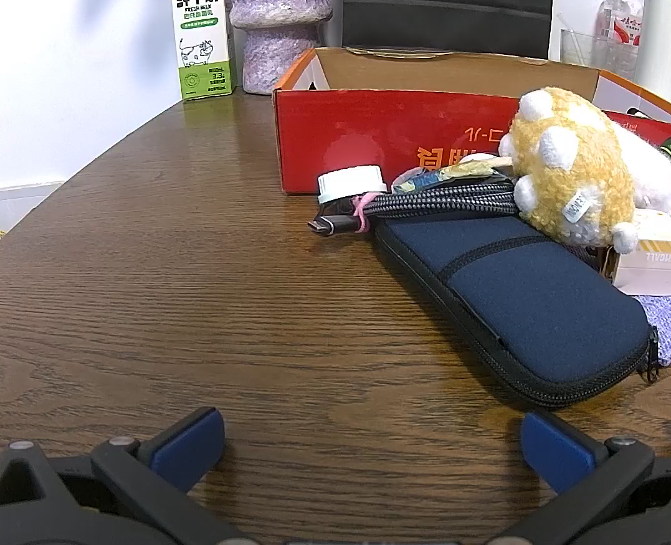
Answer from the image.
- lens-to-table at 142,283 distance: 235 mm
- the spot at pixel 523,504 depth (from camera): 125 mm
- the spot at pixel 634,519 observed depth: 54 mm
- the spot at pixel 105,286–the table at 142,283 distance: 24 mm
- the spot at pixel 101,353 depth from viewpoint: 192 mm
